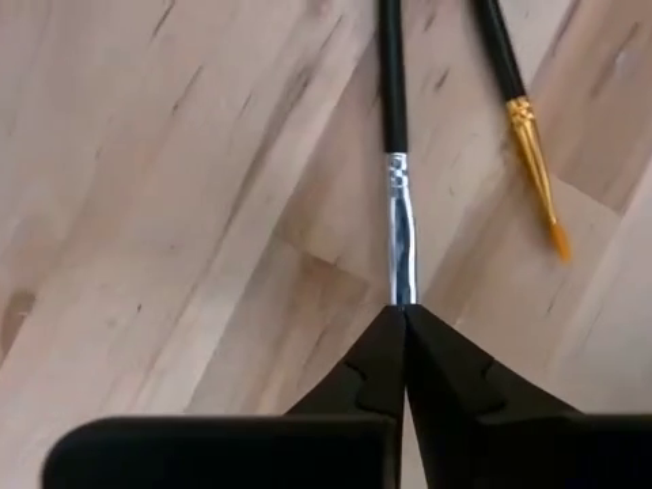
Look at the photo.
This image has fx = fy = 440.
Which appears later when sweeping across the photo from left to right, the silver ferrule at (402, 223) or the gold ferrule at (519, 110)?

the gold ferrule

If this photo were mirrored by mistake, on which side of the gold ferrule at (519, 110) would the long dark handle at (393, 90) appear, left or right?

right

